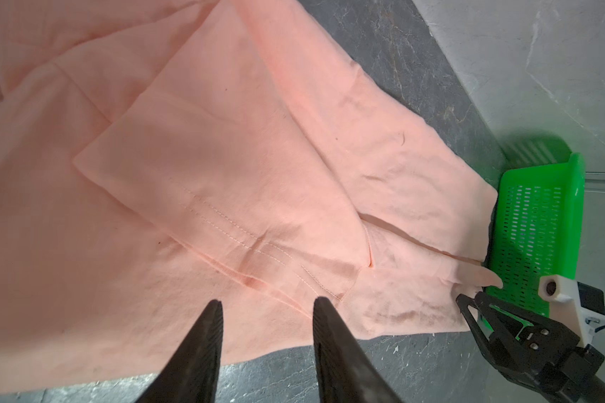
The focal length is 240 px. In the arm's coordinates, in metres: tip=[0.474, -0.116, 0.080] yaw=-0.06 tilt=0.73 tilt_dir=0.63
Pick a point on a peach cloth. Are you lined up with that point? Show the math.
Peach cloth: at (189, 161)
Spot straight below the gripper: (215, 273)
Error right in the picture: about -0.013 m
Error up in the picture: about 0.060 m
Picture right, in the arm's axes = (cos(yaw), sin(yaw)) = (cos(-0.06), sin(-0.06)) = (0.998, -0.060)
Picture up, in the arm's axes = (-sin(yaw), cos(yaw)) = (0.060, 0.998)
Move = error right * picture right + error up * picture up = -0.013 * (0.998, -0.060) + 0.060 * (0.060, 0.998) = (-0.009, 0.061) m
Goal = tip + move = (0.474, -0.116) + (-0.009, 0.061) = (0.465, -0.055) m
Length of the move = sqrt((-0.009)^2 + 0.061^2) = 0.062 m
Lined up (within 0.02 m)? 0.062 >= 0.02, so no
